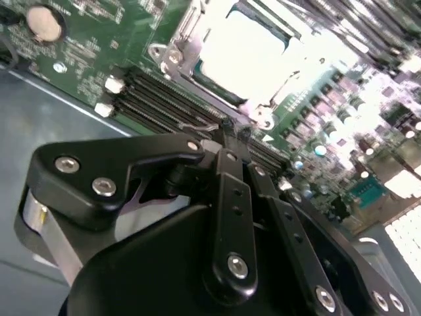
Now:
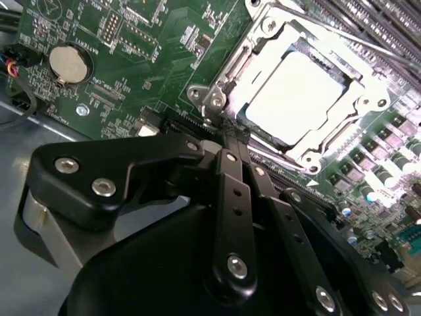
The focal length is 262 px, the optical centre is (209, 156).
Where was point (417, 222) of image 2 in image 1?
[361, 175]
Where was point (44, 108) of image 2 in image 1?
[25, 64]
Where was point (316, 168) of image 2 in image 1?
[268, 123]
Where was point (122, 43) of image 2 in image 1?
[90, 5]
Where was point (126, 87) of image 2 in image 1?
[97, 46]
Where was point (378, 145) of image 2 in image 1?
[322, 101]
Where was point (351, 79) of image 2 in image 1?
[291, 37]
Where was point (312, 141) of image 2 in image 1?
[262, 97]
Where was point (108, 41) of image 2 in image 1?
[78, 3]
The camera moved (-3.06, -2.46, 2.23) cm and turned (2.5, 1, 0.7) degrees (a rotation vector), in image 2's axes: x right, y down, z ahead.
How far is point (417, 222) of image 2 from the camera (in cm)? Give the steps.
In image 1: (361, 175)
Lens distortion: small
Corrected for the turn = (361, 175) rotated by (-2.5, -1, -0.7) degrees = (356, 184)
Parallax in x = 356 - 417 = -61 px
Pixels from centre = 356 - 209 = 147 px
Depth = (focal length * move right - pixels from centre * move ahead) / parallax = (262 * (-3.06) - 147 * 2.23) / (-61) = (-801.72 - 327.81) / (-61) = -1129.53 / (-61) = 18.5 cm
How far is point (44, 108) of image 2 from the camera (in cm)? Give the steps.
In image 1: (25, 64)
Lens distortion: small
Corrected for the turn = (25, 64) rotated by (-2.5, -1, -0.7) degrees = (20, 78)
Parallax in y = 78 - 108 = -30 px
Pixels from centre = 78 - 156 = -78 px
Depth = (focal length * move down - pixels from centre * move ahead) / parallax = (262 * (-2.46) - (-78) * 2.23) / (-30) = (-644.52 - (-173.94)) / (-30) = -470.58 / (-30) = 15.7 cm
